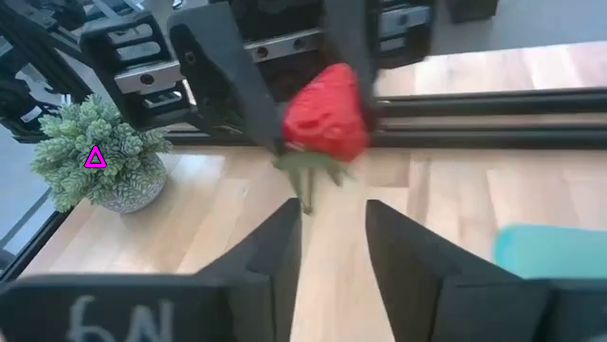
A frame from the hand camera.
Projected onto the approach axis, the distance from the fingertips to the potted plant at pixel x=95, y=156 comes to 20.6 centimeters.
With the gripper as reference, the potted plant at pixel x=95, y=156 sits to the left.
